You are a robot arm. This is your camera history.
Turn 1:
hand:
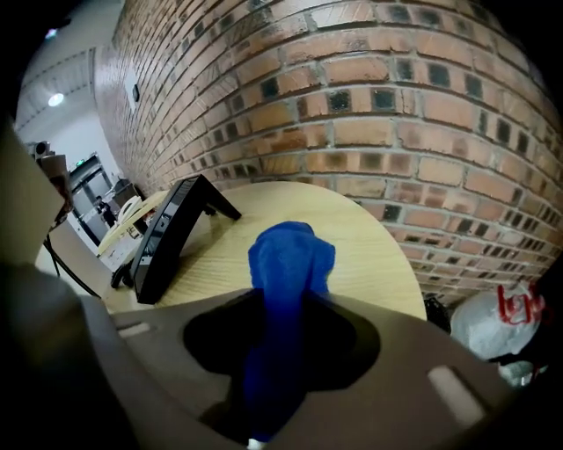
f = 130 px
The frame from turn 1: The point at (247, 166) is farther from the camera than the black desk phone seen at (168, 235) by 24.1 cm.
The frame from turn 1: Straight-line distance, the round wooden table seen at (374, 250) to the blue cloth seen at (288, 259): 10.1 cm.
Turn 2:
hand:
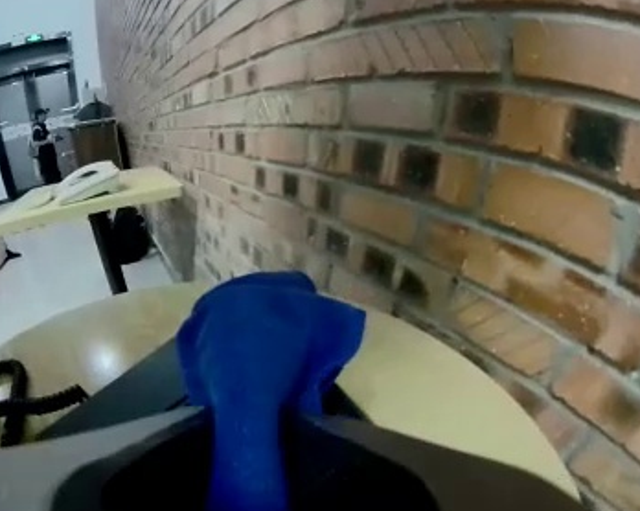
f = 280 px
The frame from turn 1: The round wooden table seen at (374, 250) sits 13.1 cm from the camera.
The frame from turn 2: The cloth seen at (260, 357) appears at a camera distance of 10.1 cm.
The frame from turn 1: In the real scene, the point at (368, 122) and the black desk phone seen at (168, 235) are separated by 37.3 cm, point to point.
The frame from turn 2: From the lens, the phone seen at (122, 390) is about 12.5 cm away.
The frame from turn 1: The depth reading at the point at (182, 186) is 17.7 cm.
